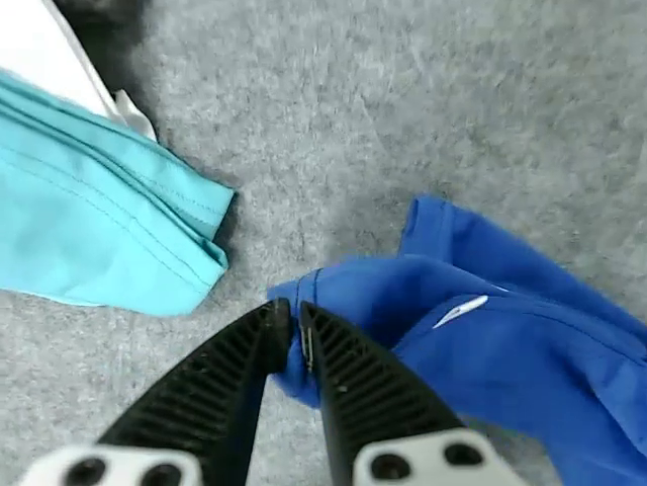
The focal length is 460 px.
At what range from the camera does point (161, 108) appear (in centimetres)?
20.7

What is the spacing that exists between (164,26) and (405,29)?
104mm

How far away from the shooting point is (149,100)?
206 millimetres

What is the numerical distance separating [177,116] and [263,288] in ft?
0.293

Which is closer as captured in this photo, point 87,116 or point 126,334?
point 87,116

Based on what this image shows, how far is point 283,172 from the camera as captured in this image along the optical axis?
213 mm

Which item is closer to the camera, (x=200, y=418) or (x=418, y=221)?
(x=200, y=418)

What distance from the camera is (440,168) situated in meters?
0.213

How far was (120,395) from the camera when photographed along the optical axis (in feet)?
0.797

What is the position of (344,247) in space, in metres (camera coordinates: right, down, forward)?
(0.016, 0.005, 0.222)

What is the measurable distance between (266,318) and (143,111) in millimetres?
131

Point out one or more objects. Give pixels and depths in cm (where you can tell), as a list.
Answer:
- blue shirt (505, 335)
- white cloth (40, 52): 17.9 cm
- grey counter (455, 91): 20.4 cm
- teal shirt (92, 224): 19.7 cm

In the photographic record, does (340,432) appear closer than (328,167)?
Yes

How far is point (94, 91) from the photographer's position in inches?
7.18

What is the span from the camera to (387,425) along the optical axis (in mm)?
84

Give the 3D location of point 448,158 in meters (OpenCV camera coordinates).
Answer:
(0.063, -0.036, 0.212)

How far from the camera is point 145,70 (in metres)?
0.203
